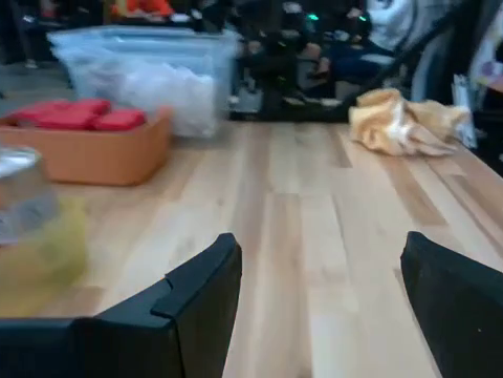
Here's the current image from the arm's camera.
The orange tray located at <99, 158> sideways from the fingers: how far?
=> left 25.3 centimetres
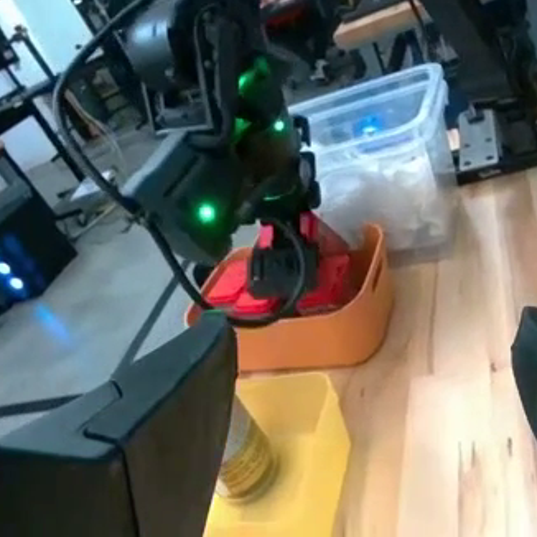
The orange tray located at <328, 340> sideways from the fingers: how far?
=> left 0.8 centimetres
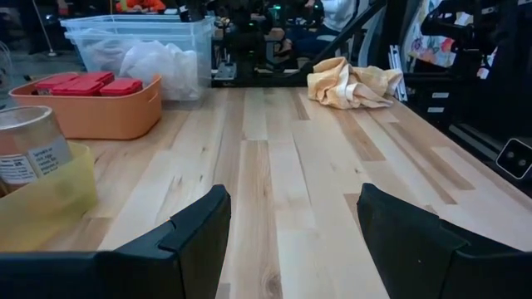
The orange tray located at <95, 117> sideways from the fingers: how far?
=> left 28.4 centimetres
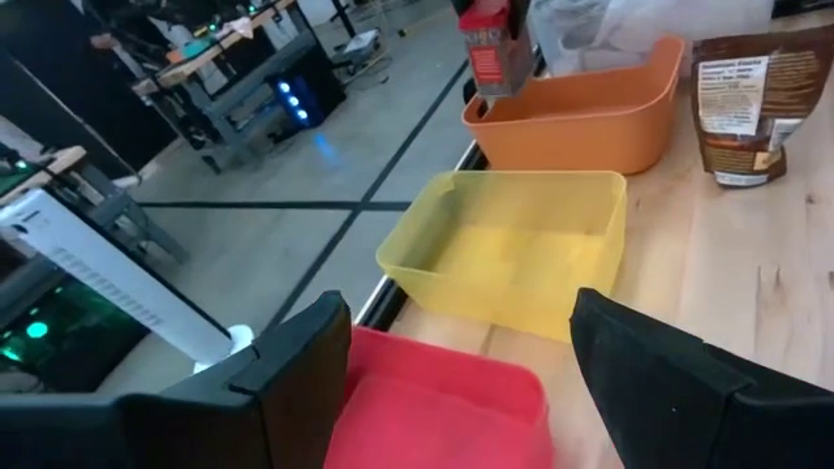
The brown pouch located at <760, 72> sideways from the fingers: how far?
=> right 23.2 centimetres
